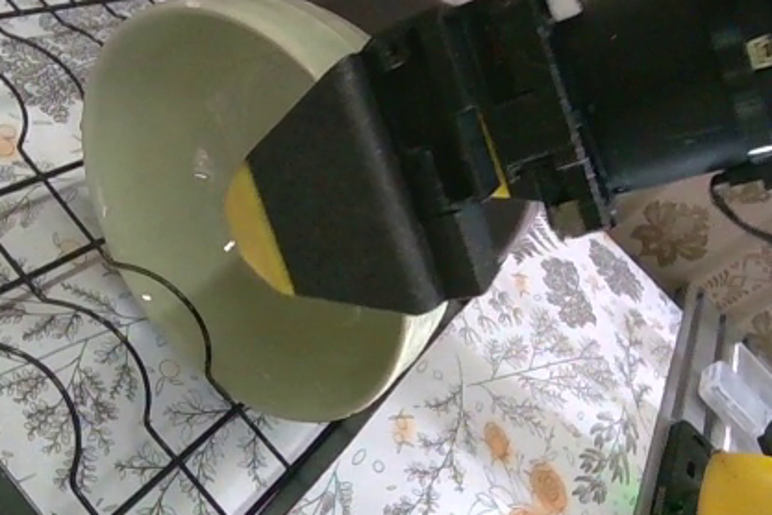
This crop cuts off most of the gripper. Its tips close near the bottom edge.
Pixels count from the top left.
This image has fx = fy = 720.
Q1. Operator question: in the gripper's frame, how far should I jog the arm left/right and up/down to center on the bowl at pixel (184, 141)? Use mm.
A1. Left by 56 mm, then down by 21 mm

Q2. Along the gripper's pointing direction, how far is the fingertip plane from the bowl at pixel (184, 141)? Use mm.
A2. 205 mm

